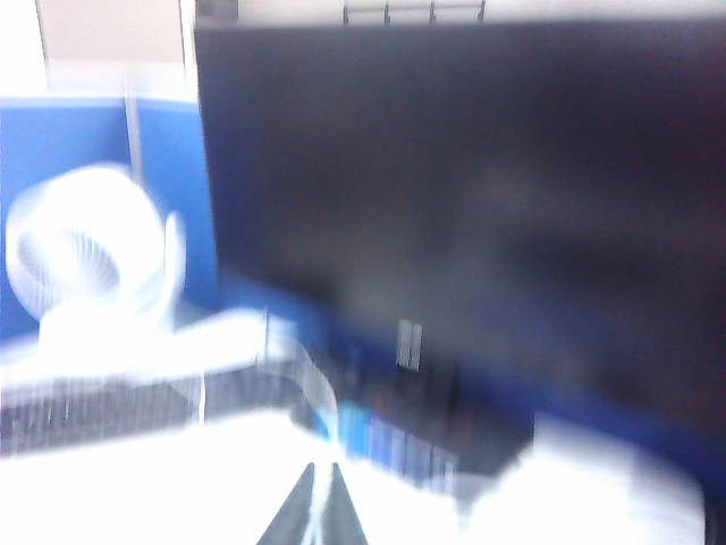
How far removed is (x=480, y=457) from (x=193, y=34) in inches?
23.66

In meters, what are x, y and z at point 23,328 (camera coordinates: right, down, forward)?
(-0.567, 0.095, 0.848)

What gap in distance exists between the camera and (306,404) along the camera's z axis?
0.655m

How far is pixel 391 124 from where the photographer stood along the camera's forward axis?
50.5 cm

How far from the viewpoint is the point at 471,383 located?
70.5cm

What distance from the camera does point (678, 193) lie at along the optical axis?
388 millimetres

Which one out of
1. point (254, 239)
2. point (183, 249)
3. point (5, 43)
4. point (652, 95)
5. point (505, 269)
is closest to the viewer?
point (652, 95)

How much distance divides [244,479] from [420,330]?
0.253 m

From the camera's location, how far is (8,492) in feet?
1.748

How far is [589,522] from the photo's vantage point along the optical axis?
53.3 cm

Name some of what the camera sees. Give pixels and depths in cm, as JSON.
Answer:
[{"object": "white fan", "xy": [92, 256], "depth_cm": 76.8}]

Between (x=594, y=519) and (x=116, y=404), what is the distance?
1.844ft

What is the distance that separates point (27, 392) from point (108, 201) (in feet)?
0.972

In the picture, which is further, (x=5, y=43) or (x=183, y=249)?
(x=5, y=43)

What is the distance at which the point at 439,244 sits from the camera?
1.689 ft

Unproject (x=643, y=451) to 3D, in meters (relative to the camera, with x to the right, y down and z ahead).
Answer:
(0.324, 0.213, 0.612)

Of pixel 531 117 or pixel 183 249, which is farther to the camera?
pixel 183 249

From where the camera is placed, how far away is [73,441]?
60.2cm
